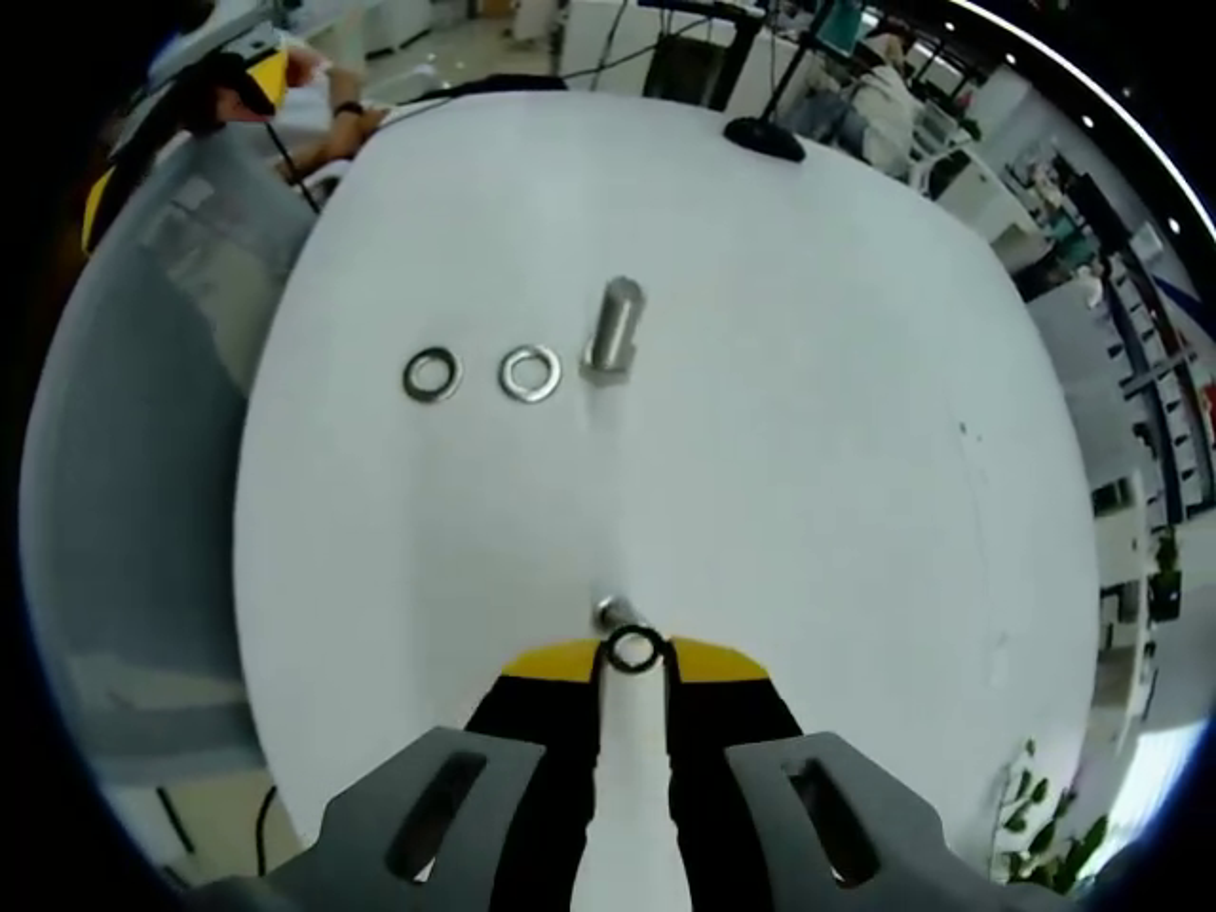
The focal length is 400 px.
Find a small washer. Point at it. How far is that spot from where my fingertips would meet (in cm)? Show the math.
Where the fingertips would meet: at (634, 648), depth ~ 12.5 cm
Small washer: at (529, 352), depth ~ 22.3 cm
Forward = object depth - fingertip depth = 22.3 - 12.5 = 9.8 cm
Right of the fingertips ~ -5.8 cm
Down from the fingertips ~ -12.7 cm
Total distance = sqrt(forward**2 + right**2 + down**2) = sqrt(9.8**2 + (-5.8)**2 + (-12.7)**2) = 17.1 cm
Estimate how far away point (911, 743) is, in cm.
19.4
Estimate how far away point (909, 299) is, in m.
0.325
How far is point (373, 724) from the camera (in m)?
0.149
